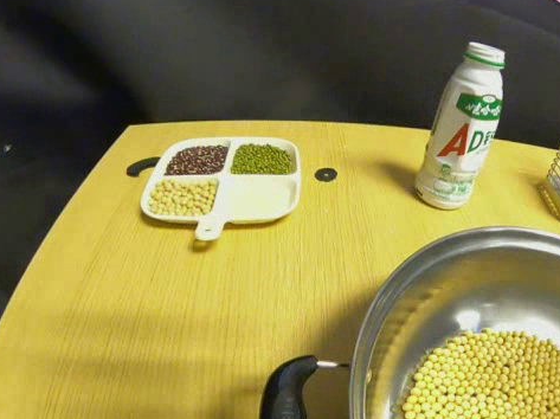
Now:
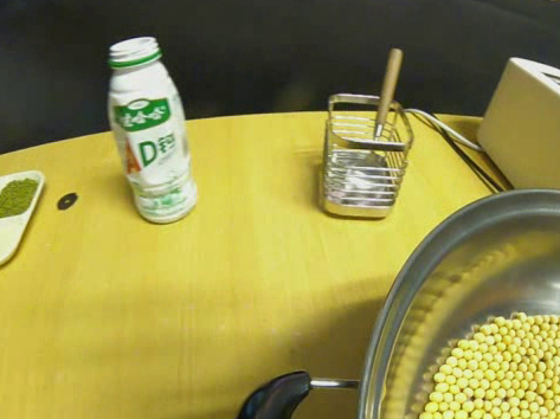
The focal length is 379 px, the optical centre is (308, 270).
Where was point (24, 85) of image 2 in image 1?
[240, 54]
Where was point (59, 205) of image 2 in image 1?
[318, 176]
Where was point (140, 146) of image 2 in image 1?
[474, 133]
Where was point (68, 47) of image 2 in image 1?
[292, 31]
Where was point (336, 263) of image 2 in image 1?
out of view
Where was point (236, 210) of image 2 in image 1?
[498, 208]
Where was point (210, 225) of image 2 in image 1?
[485, 217]
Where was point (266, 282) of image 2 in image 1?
hidden
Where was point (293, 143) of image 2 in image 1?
[505, 163]
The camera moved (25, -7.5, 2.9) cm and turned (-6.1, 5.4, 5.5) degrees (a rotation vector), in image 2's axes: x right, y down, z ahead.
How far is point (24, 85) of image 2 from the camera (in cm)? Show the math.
In image 1: (240, 54)
Lens distortion: too large to triangulate
Depth ≈ 38.3 cm
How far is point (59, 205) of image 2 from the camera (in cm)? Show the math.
In image 1: (318, 176)
Lens distortion: too large to triangulate
Depth ≈ 37.3 cm
